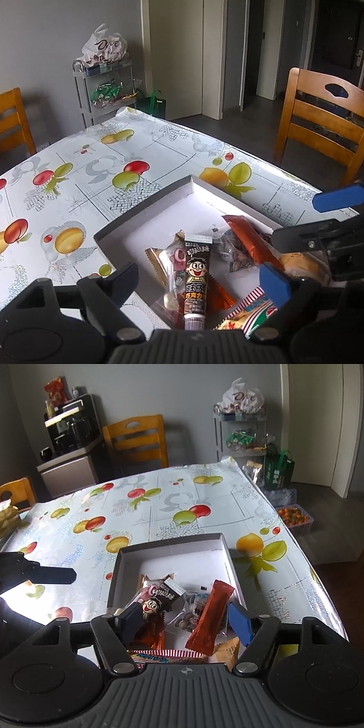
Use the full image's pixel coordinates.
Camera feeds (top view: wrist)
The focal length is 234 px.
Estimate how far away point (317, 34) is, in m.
2.729
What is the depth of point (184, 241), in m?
0.291
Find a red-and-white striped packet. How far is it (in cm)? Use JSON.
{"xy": [255, 309], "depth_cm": 20.1}
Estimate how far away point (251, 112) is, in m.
2.641
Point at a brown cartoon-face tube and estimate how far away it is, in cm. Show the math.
Pixel: (197, 276)
Edge pixels: (185, 281), (208, 283)
Span in the image = √((208 - 185)² + (283 - 281)²) = 23 px
Actual span ≈ 2.5 cm
Depth = focal length × actual span / span in the image = 234 × 2.5 / 23 = 25.4 cm
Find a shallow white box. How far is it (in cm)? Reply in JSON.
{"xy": [142, 217], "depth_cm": 35.1}
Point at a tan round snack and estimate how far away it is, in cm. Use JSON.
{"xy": [299, 267], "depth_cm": 25.2}
